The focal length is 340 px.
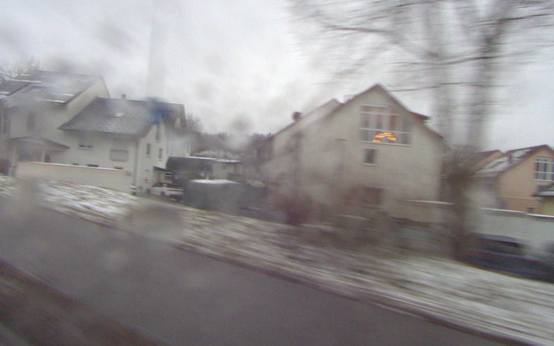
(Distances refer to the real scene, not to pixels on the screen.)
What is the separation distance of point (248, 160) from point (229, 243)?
5.35m

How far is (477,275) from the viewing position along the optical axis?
20.1 ft

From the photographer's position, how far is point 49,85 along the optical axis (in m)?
36.1

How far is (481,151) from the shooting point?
933 centimetres

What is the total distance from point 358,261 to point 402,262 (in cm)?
91

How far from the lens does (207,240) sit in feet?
24.7

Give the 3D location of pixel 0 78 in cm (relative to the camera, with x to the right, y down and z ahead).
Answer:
(-3957, -1297, 4934)

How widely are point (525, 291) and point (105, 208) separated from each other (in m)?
10.5

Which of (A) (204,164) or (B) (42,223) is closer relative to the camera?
(B) (42,223)

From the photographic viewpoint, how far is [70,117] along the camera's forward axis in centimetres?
3375

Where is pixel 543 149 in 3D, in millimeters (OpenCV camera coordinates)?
(33691, -2890, 43389)

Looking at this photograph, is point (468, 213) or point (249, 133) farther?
point (249, 133)

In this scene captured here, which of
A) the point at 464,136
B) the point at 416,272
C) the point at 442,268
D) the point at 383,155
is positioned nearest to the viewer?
the point at 416,272

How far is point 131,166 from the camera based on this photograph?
110ft

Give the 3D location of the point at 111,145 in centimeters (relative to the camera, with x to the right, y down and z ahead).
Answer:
(-1614, -253, 3335)

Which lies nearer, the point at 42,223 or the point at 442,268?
the point at 442,268

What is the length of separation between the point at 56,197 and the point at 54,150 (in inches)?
996

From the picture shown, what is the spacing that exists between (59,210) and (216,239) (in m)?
4.55

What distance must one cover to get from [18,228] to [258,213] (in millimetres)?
6276

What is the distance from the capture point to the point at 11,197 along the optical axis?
10.2 m

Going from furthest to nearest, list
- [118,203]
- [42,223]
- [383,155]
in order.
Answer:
[383,155], [118,203], [42,223]

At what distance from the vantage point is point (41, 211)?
333 inches

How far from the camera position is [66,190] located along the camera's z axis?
1305cm
